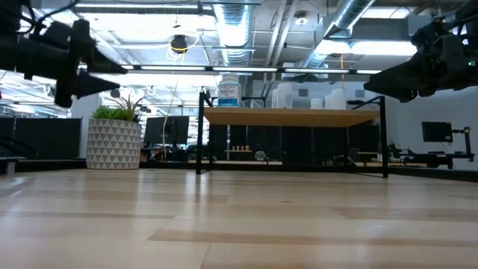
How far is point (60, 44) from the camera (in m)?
0.407
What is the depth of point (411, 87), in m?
0.375
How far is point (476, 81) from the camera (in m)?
0.363
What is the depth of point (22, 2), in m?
0.382
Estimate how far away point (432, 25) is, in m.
0.385
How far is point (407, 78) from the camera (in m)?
0.376
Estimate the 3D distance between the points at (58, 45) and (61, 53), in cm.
2.1
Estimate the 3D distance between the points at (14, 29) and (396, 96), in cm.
65.5
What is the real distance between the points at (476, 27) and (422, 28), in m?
0.076
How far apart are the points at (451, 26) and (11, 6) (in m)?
0.656
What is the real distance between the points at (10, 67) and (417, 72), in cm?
62.1
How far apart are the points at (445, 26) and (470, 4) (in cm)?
7.4
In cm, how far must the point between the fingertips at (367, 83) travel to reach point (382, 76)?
3.5
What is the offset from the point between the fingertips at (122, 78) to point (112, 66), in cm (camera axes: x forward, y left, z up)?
-4.0, -0.2, 1.3
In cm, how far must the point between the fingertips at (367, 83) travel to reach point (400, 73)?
5.4
